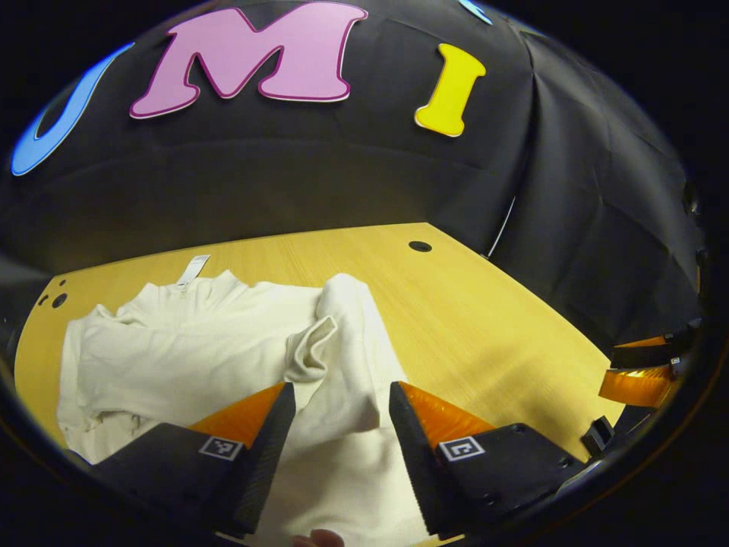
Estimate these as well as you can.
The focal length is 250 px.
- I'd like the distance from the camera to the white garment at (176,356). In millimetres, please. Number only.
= 195
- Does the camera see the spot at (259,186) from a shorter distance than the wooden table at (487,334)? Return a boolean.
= false
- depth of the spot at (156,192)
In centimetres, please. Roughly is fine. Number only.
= 28
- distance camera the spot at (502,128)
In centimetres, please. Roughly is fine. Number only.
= 47
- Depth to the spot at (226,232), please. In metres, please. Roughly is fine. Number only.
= 0.42
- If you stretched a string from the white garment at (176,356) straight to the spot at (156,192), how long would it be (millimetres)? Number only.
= 319
